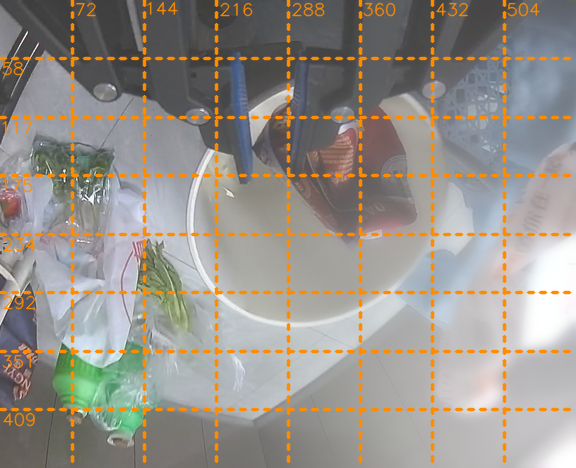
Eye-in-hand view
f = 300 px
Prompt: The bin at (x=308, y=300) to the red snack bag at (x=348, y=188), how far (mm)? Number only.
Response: 148

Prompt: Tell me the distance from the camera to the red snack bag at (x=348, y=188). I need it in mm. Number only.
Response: 137

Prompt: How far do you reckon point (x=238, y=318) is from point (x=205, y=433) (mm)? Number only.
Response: 600

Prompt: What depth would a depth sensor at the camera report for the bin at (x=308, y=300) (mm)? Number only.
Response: 261

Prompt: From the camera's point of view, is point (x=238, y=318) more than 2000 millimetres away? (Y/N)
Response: N.

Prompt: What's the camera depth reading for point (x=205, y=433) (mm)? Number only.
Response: 1008

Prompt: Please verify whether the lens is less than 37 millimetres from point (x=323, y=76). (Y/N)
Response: N.

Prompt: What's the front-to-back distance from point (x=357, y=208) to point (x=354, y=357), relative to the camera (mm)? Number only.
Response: 984

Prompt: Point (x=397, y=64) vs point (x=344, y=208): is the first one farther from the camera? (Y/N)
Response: N.

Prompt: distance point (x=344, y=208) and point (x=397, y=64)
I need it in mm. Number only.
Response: 75

